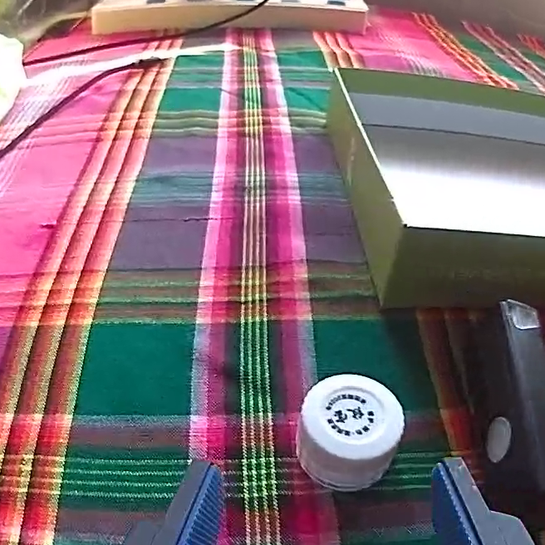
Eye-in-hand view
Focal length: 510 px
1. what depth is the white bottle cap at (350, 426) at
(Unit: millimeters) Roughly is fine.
The white bottle cap at (350, 426) sits 126 mm from the camera.
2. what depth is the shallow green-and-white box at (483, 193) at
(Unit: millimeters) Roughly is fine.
The shallow green-and-white box at (483, 193) sits 236 mm from the camera.
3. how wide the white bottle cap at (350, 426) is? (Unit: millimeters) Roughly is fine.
The span of the white bottle cap at (350, 426) from edge to edge is 25 mm.
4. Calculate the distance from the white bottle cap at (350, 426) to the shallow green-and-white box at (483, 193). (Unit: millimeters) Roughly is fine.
distance from the white bottle cap at (350, 426) to the shallow green-and-white box at (483, 193) is roughly 161 mm
